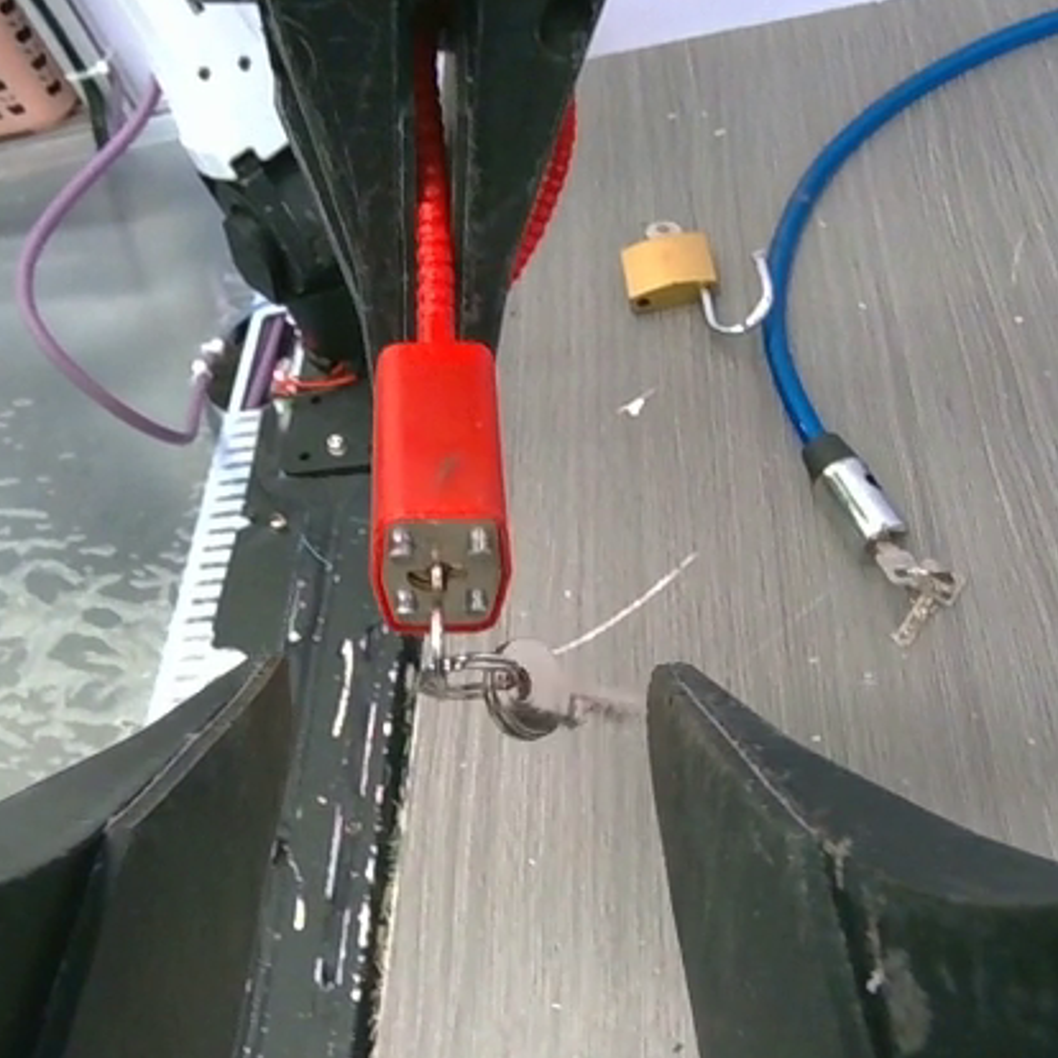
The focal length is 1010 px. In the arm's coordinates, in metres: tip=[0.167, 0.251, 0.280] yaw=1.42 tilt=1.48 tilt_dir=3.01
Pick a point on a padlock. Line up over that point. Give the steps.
Padlock: at (668, 269)
Where the gripper would land: (467, 681)
Offset right in the image ≈ 0.052 m
Offset up in the image ≈ 0.365 m
Image right, in the arm's axes = (cos(yaw), sin(yaw)) = (cos(1.42), sin(1.42)) = (0.150, 0.989)
Image up, in the arm's axes = (-sin(yaw), cos(yaw)) = (-0.989, 0.150)
Move = offset right · image right + offset up · image up = 0.052 · (0.150, 0.989) + 0.365 · (-0.989, 0.150) = (-0.353, 0.106) m
New position = tip + move = (0.167, 0.251) + (-0.353, 0.106) = (-0.186, 0.357) m
Distance to move = √((-0.353)² + 0.106²) = 0.369 m
Already lined up (within 0.02 m)? 0.369 ≥ 0.02, so no
